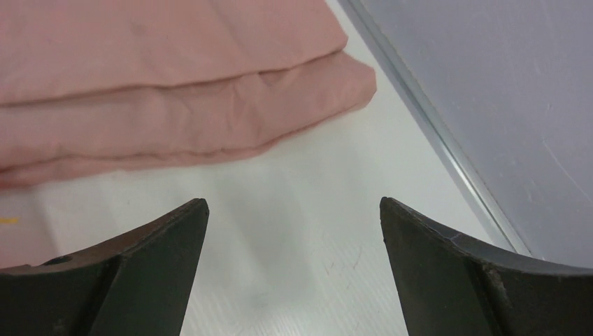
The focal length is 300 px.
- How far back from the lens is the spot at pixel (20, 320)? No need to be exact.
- By my estimate, the spot at pixel (20, 320) is 5 centimetres from the camera.
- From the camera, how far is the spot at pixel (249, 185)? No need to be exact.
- Measured from the camera, the spot at pixel (249, 185) is 24 centimetres away.
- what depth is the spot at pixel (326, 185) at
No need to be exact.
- The camera's distance to the spot at pixel (326, 185) comes out to 25 centimetres.
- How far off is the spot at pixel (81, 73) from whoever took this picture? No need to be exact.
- The camera is separated from the spot at pixel (81, 73) by 21 centimetres.
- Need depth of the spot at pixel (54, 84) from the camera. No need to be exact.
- The spot at pixel (54, 84) appears at a camera distance of 20 centimetres.
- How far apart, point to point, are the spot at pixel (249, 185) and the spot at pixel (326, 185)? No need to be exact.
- A string stretched from the spot at pixel (249, 185) to the spot at pixel (326, 185) would measure 6 centimetres.
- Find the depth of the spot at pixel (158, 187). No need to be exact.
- The camera is separated from the spot at pixel (158, 187) by 22 centimetres.
